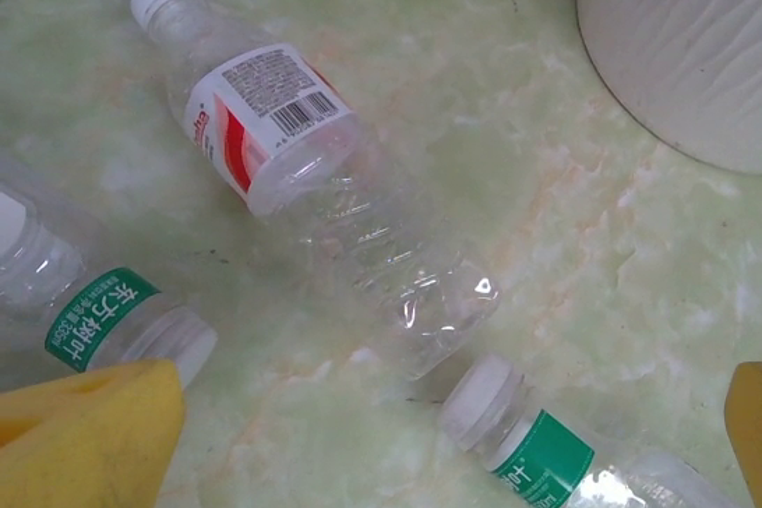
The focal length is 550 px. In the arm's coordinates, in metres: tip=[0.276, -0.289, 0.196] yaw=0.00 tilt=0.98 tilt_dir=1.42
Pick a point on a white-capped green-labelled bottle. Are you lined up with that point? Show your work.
White-capped green-labelled bottle: at (551, 457)
Where the gripper would land if it went straight down: (365, 413)
Offset right in the picture ~ 0.071 m
Offset up in the picture ~ -0.016 m
Picture right, in the arm's axes = (cos(yaw), sin(yaw)) = (cos(0.00), sin(0.00)) = (1.000, 0.000)
Picture up, in the arm's axes = (-sin(yaw), cos(yaw)) = (0.000, 1.000)
Move = offset right * picture right + offset up * picture up = 0.071 * (1.000, 0.000) + (-0.016) * (0.000, 1.000) = (0.071, -0.016) m
Goal = tip + move = (0.276, -0.289) + (0.071, -0.016) = (0.347, -0.305) m
Length of the move = sqrt(0.071**2 + (-0.016)**2) = 0.073 m
Lined up (within 0.02 m)? 0.073 >= 0.02, so no
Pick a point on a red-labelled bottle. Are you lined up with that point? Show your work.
Red-labelled bottle: at (300, 177)
Where the gripper would land if it went straight down: (365, 413)
Offset right in the picture ~ -0.040 m
Offset up in the picture ~ 0.088 m
Picture right, in the arm's axes = (cos(yaw), sin(yaw)) = (cos(0.00), sin(0.00)) = (1.000, 0.000)
Picture up, in the arm's axes = (-sin(yaw), cos(yaw)) = (0.000, 1.000)
Move = offset right * picture right + offset up * picture up = -0.040 * (1.000, 0.000) + 0.088 * (0.000, 1.000) = (-0.040, 0.088) m
Goal = tip + move = (0.276, -0.289) + (-0.040, 0.088) = (0.236, -0.201) m
Length of the move = sqrt((-0.040)**2 + 0.088**2) = 0.097 m
Lined up (within 0.02 m)? 0.097 >= 0.02, so no
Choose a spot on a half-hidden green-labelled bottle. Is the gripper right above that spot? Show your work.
Half-hidden green-labelled bottle: at (84, 317)
Where the gripper would land if it went straight down: (365, 413)
Offset right in the picture ~ -0.110 m
Offset up in the picture ~ 0.027 m
Picture right, in the arm's axes = (cos(yaw), sin(yaw)) = (cos(0.00), sin(0.00)) = (1.000, 0.000)
Picture up, in the arm's axes = (-sin(yaw), cos(yaw)) = (0.000, 1.000)
Move = offset right * picture right + offset up * picture up = -0.110 * (1.000, 0.000) + 0.027 * (0.000, 1.000) = (-0.110, 0.027) m
Goal = tip + move = (0.276, -0.289) + (-0.110, 0.027) = (0.166, -0.262) m
Length of the move = sqrt((-0.110)**2 + 0.027**2) = 0.113 m
Lined up (within 0.02 m)? 0.113 >= 0.02, so no
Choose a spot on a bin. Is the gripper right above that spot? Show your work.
Bin: at (754, 4)
Where the gripper would land if it went straight down: (365, 413)
Offset right in the picture ~ 0.139 m
Offset up in the picture ~ 0.157 m
Picture right, in the arm's axes = (cos(yaw), sin(yaw)) = (cos(0.00), sin(0.00)) = (1.000, 0.000)
Picture up, in the arm's axes = (-sin(yaw), cos(yaw)) = (0.000, 1.000)
Move = offset right * picture right + offset up * picture up = 0.139 * (1.000, 0.000) + 0.157 * (0.000, 1.000) = (0.139, 0.157) m
Goal = tip + move = (0.276, -0.289) + (0.139, 0.157) = (0.415, -0.132) m
Length of the move = sqrt(0.139**2 + 0.157**2) = 0.210 m
Lined up (within 0.02 m)? 0.210 >= 0.02, so no
